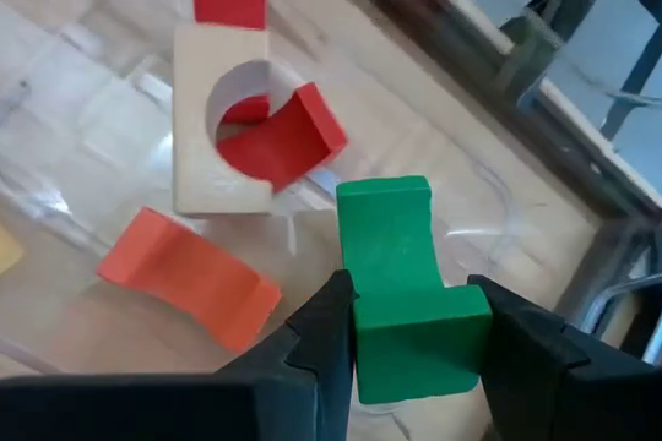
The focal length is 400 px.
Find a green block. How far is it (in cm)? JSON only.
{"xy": [400, 281], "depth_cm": 10.0}
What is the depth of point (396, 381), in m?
0.09
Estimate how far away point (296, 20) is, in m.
0.19
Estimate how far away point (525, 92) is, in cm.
19.4
